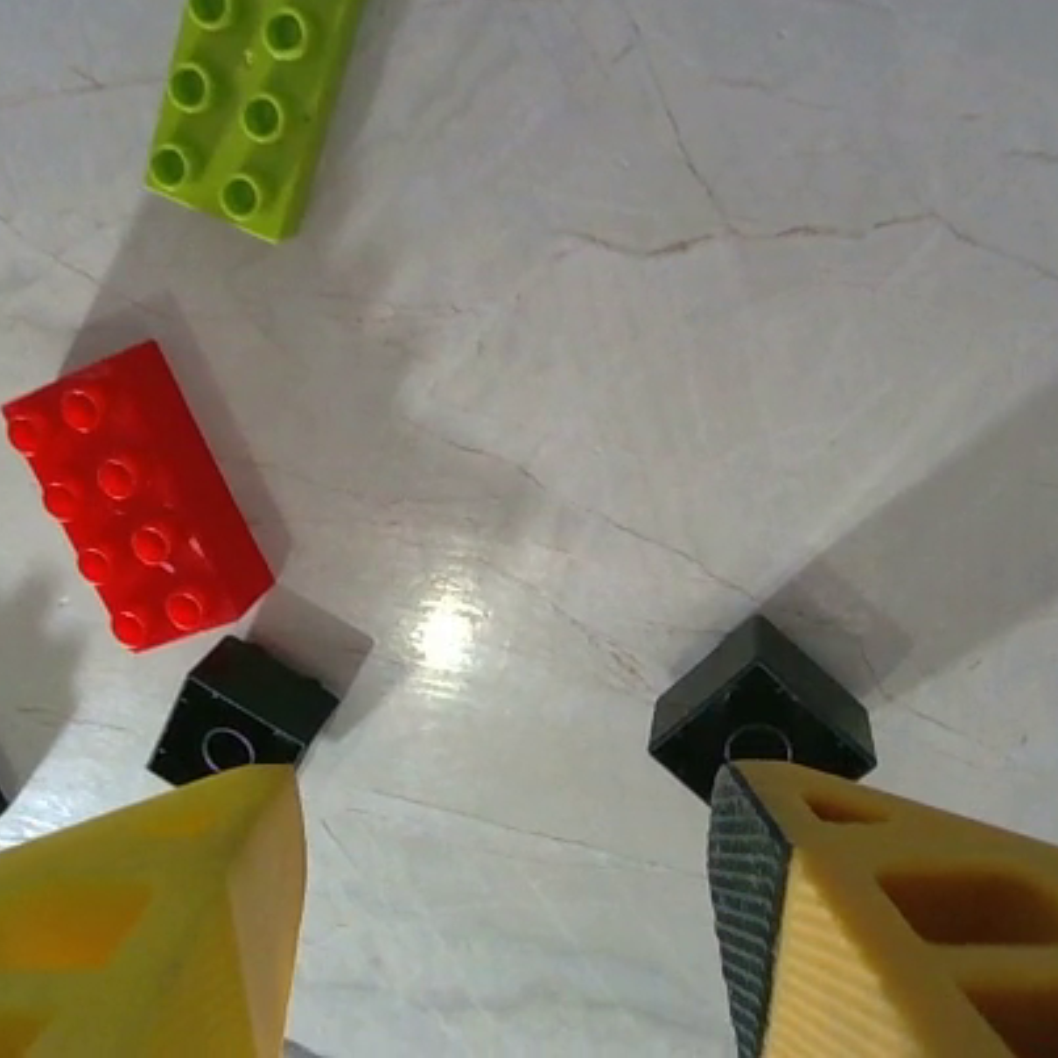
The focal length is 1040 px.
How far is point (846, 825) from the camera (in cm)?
7.7
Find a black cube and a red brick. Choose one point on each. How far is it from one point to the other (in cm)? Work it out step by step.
Black cube: pixel (765, 704), depth: about 19.8 cm
Red brick: pixel (140, 492), depth: about 22.0 cm
Gap in the image plane: about 13.4 cm
Depth gap = 22.0 - 19.8 = 2.2 cm
Distance = sqrt(gap in the image plane^2 + depth gap^2) = sqrt(13.4^2 + 2.2^2) = 13.6 cm
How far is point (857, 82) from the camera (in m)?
0.183
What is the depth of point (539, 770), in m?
0.242
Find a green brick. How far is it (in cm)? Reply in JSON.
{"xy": [263, 48], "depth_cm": 19.6}
